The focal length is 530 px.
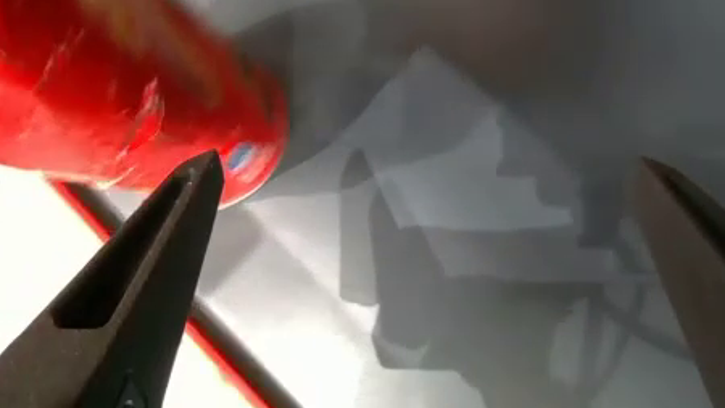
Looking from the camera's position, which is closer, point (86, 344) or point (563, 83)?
point (86, 344)

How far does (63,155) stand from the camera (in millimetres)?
125

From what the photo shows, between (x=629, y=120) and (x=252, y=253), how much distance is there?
0.174 m

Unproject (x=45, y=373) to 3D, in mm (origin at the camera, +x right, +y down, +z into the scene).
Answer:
(-41, 22, 72)

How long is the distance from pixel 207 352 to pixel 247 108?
10.8cm

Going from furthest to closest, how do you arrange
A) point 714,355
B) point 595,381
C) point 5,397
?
point 595,381 → point 714,355 → point 5,397

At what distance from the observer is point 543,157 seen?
0.739 feet

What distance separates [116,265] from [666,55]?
0.775ft

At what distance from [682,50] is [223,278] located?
8.91 inches

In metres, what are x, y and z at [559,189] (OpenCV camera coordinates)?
(0.085, -0.007, 0.223)

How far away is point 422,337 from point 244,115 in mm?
114

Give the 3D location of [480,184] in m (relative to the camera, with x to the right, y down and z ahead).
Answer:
(0.051, -0.009, 0.226)

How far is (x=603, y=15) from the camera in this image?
0.759 feet

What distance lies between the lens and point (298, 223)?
0.230 metres

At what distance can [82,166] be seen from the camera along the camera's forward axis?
0.133 meters

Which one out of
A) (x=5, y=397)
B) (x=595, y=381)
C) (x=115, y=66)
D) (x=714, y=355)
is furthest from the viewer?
(x=595, y=381)

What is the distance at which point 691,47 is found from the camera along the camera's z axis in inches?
8.90

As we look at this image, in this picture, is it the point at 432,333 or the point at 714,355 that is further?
the point at 432,333

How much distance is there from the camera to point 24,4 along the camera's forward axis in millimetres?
93

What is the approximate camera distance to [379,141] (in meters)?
0.232

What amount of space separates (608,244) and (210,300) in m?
0.170

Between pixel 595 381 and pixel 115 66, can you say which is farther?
pixel 595 381

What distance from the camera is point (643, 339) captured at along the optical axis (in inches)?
8.32
